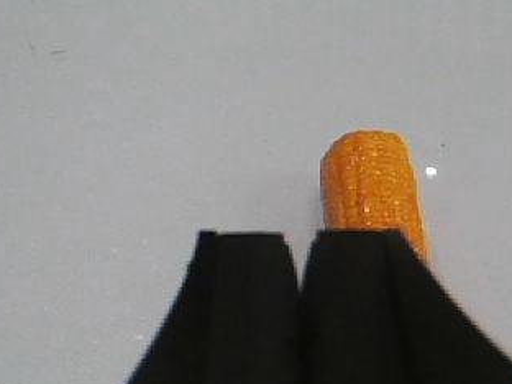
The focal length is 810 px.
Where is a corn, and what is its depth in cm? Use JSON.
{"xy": [371, 189], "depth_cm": 34.9}
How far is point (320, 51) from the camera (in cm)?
55.4
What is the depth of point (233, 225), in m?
0.396
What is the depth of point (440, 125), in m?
0.469
